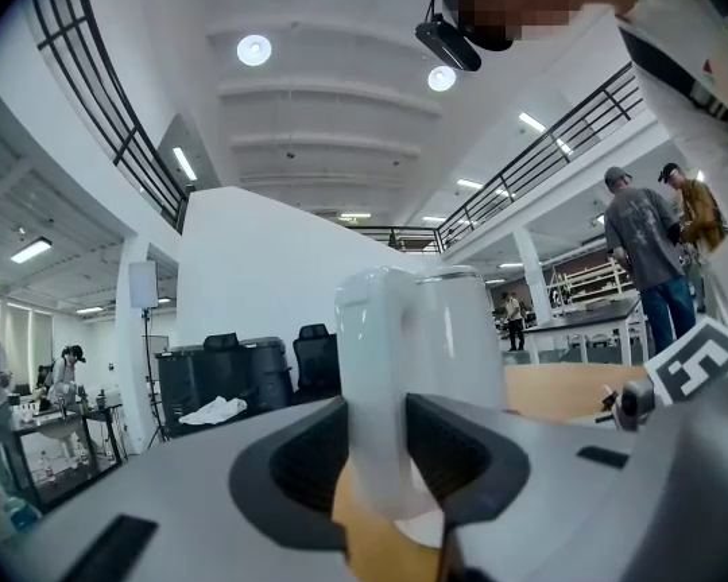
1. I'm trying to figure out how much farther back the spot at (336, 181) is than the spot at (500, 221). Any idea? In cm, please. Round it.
295 centimeters.
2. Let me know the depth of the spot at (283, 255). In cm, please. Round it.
302 centimeters.
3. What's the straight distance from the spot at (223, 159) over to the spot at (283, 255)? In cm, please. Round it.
377 centimeters.
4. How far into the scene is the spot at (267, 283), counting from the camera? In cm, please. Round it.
286 centimeters.
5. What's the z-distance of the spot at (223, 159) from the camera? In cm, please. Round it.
409 centimeters.
